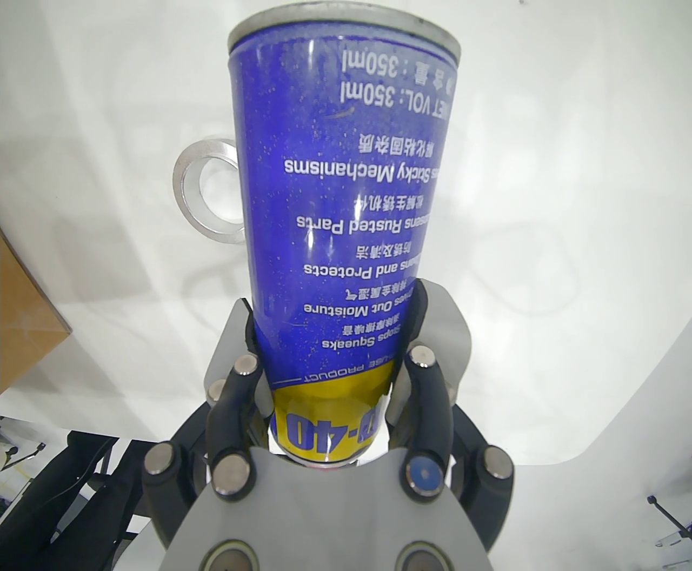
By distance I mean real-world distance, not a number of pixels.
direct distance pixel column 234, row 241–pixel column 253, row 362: 8.9 cm
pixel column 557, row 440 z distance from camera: 23.6 cm
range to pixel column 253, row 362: 8.4 cm
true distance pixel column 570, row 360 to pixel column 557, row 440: 11.1 cm
